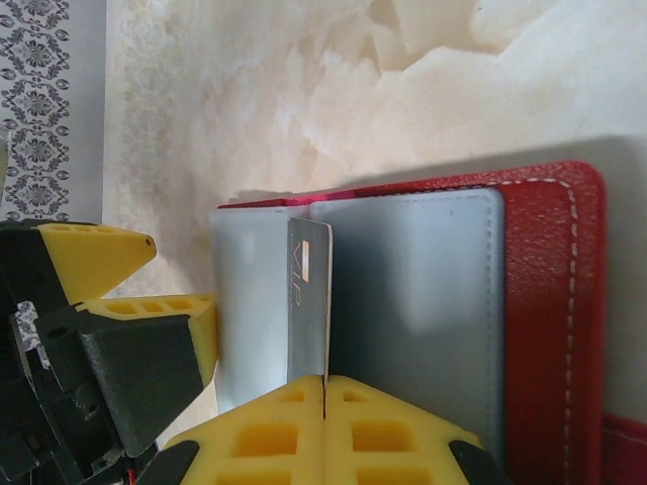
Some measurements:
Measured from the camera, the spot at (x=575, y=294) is 6.5 centimeters away.
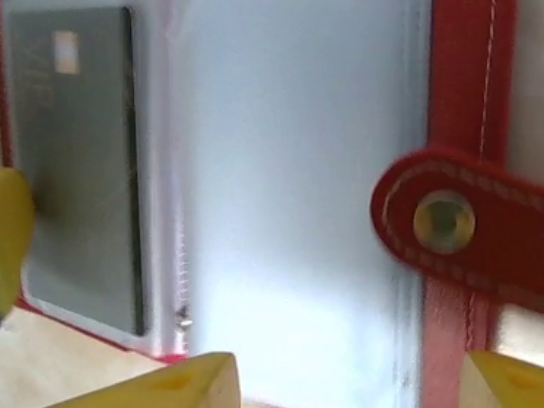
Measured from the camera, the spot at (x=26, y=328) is 21.5 centimeters away.
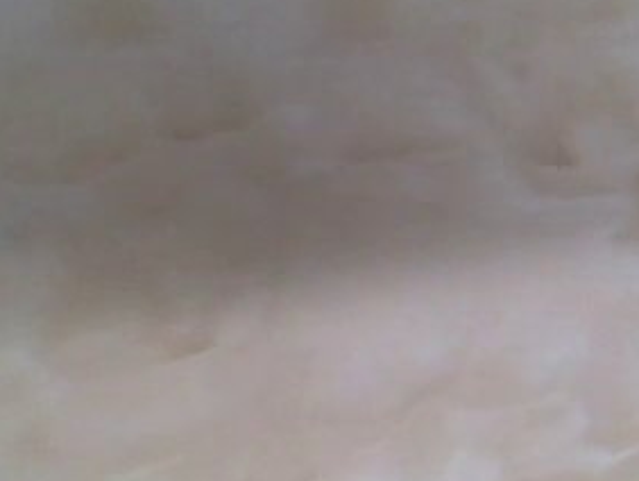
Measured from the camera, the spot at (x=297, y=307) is 18.6 centimeters away.
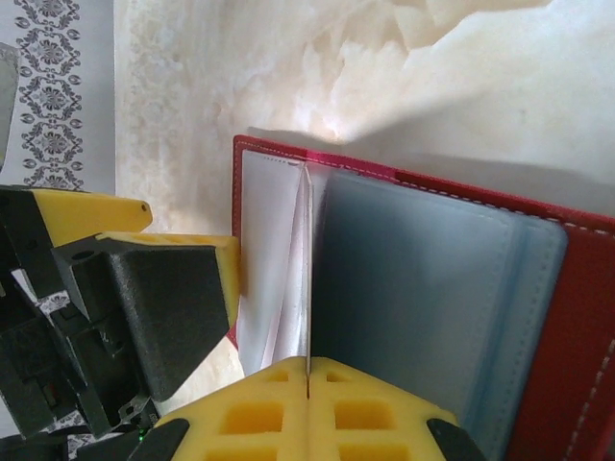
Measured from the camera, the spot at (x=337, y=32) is 12.4 centimeters away.
